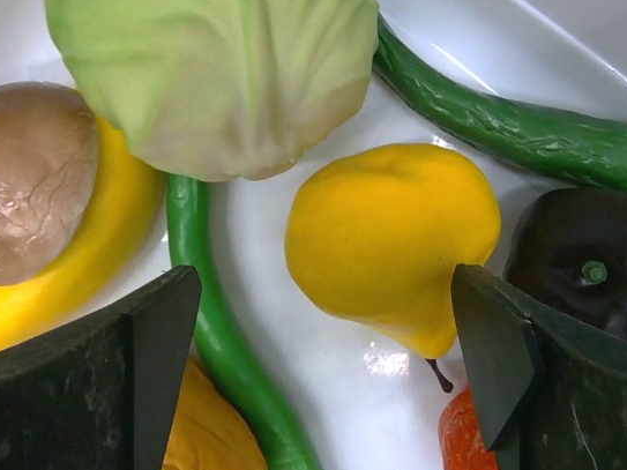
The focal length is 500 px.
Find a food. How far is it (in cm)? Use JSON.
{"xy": [215, 49], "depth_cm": 12.6}
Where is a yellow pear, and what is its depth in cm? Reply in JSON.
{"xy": [388, 223], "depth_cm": 15.2}
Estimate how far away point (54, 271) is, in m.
0.176
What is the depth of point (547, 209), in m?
0.179
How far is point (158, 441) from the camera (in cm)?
11.7
